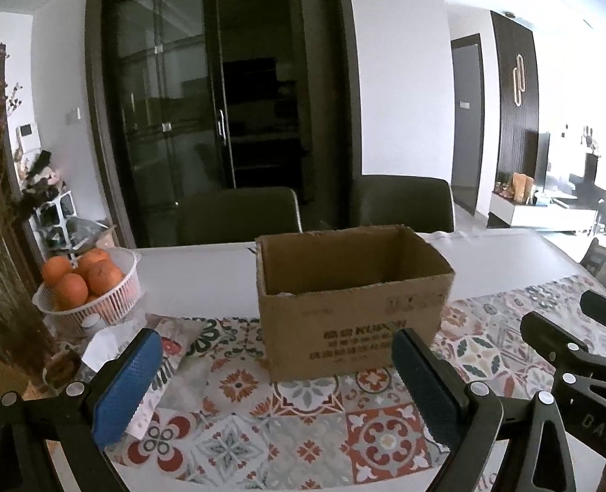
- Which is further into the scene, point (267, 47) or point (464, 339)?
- point (267, 47)
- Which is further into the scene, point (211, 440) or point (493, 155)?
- point (493, 155)
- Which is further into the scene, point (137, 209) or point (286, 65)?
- point (137, 209)
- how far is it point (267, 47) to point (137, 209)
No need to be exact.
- 4 feet
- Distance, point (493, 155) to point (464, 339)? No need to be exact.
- 9 feet
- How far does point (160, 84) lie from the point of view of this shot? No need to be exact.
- 4 feet
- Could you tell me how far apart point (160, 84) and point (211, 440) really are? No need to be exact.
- 6 feet
